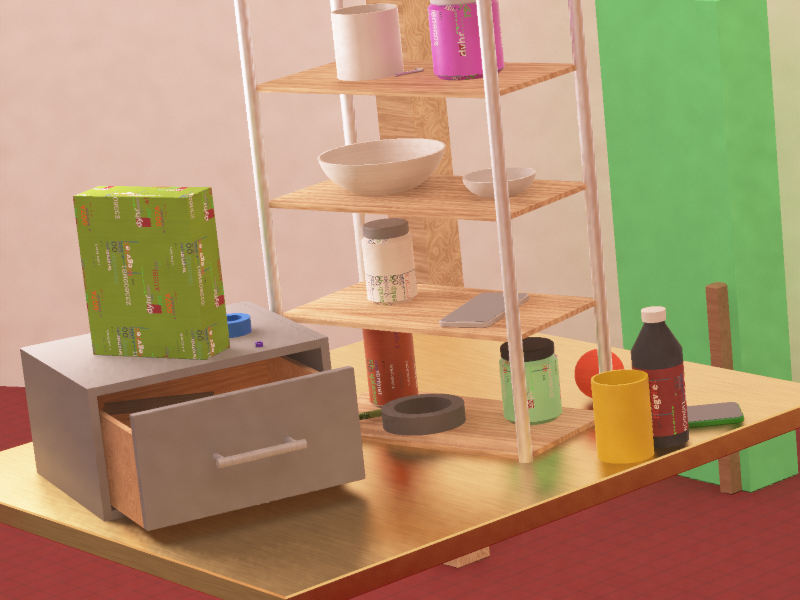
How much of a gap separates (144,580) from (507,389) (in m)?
1.869

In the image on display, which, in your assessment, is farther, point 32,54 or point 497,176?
point 32,54

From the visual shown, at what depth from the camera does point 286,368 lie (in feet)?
11.410

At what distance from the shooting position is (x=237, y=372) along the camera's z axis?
11.562 feet

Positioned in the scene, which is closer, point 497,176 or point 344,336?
point 497,176

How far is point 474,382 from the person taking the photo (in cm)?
375.3

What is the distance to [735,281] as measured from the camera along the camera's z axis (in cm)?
525.6

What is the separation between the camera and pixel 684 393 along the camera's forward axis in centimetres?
338.3

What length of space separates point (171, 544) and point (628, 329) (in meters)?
2.437

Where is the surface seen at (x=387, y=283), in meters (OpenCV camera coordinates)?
(-0.016, -0.021, 3.553)

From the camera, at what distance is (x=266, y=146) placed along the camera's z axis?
20.393ft

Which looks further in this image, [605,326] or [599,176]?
[599,176]

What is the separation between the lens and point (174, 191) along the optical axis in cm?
334.8

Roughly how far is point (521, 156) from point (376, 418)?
239.9cm

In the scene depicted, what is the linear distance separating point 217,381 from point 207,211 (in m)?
0.271

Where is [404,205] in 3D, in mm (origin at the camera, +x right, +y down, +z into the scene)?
(6, -118, 3430)

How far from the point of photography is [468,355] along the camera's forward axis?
3894 millimetres
